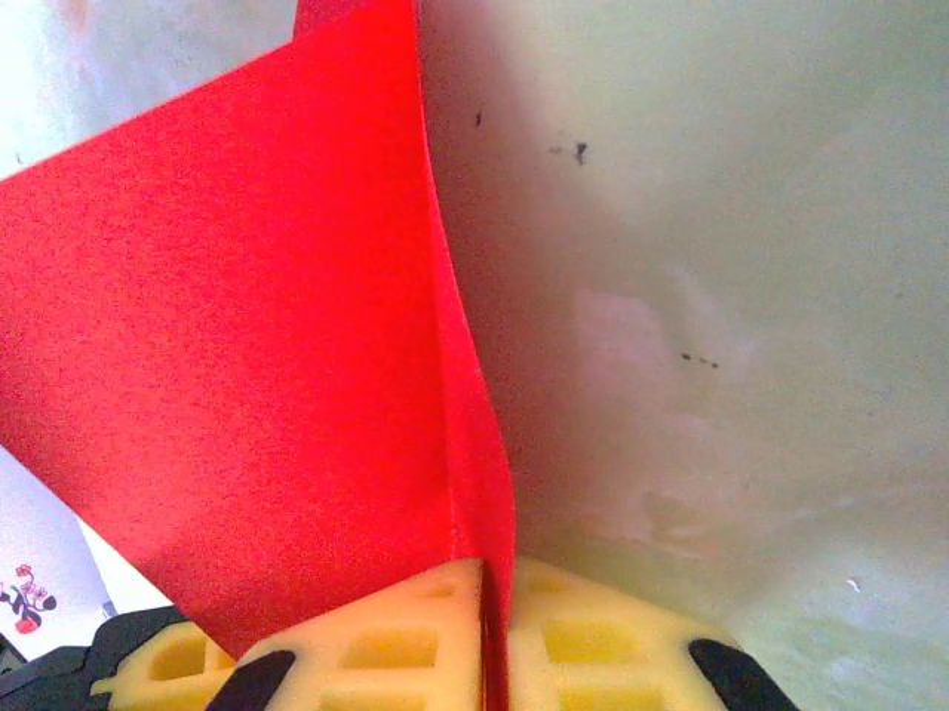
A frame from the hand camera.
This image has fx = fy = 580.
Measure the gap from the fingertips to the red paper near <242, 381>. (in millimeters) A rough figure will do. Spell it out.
fifty millimetres
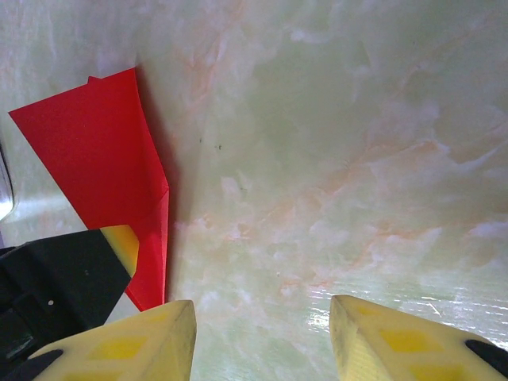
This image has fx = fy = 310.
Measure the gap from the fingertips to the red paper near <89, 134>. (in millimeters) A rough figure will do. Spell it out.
one hundred eighty-three millimetres
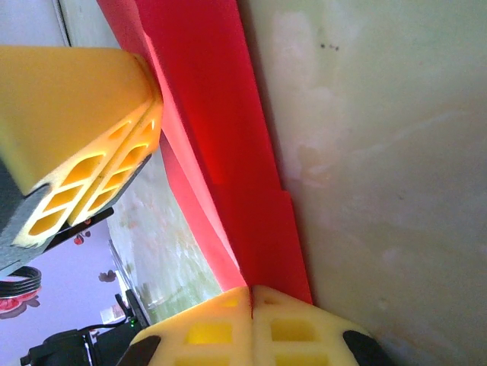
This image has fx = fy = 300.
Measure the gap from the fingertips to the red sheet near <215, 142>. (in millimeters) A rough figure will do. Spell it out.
fifty-one millimetres
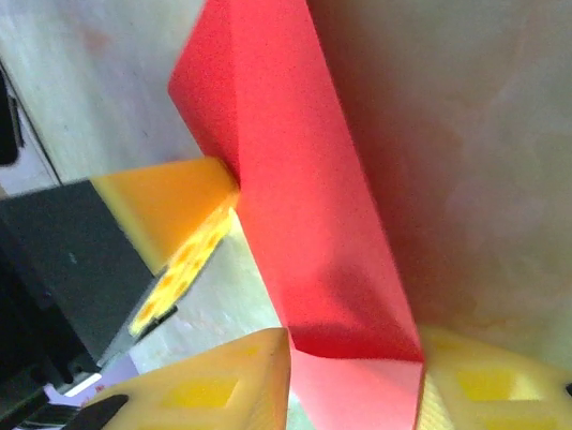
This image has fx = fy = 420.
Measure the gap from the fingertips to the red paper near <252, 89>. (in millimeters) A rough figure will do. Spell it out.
seventy millimetres
